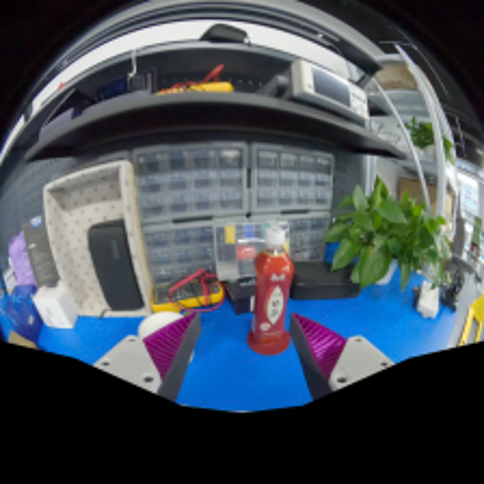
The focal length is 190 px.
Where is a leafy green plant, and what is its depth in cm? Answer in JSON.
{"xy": [381, 230], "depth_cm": 40.6}
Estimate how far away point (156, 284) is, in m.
0.463
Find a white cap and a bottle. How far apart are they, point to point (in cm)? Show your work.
White cap: at (275, 236), depth: about 25.4 cm
Bottle: at (275, 269), depth: about 25.3 cm
Gap across the image: about 4.4 cm
Depth gap = 25.4 - 25.3 = 0.1 cm
Straight-line distance = sqrt(gap across the image^2 + depth gap^2) = sqrt(4.4^2 + 0.1^2) = 4.4 cm
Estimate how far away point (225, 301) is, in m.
0.470
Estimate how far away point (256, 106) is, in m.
0.284
